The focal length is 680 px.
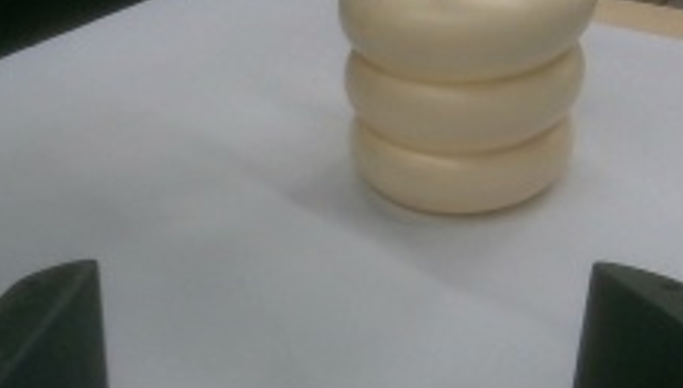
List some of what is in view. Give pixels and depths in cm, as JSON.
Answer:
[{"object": "ribbed holder", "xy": [465, 67], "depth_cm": 26.5}]

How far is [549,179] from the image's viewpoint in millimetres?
310

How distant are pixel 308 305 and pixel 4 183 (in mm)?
203

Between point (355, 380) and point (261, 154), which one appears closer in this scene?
point (355, 380)

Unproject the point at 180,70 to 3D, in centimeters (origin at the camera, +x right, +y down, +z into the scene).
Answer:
(-11.1, -8.4, 46.5)

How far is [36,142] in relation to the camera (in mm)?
399

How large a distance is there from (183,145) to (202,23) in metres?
0.182

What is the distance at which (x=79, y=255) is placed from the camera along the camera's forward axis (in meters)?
0.308

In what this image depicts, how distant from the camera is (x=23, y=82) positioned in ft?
1.538

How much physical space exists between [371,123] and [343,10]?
49 mm

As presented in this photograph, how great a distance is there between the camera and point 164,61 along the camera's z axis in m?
0.480

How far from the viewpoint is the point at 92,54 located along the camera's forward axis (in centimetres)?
50.0

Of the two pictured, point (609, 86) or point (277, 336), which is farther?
point (609, 86)

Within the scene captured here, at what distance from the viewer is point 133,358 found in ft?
0.829

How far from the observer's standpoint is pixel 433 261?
28.8 cm

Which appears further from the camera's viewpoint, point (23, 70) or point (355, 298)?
point (23, 70)

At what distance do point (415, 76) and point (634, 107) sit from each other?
16.3 cm

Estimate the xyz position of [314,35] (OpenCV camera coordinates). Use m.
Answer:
(-0.020, -0.112, 0.496)
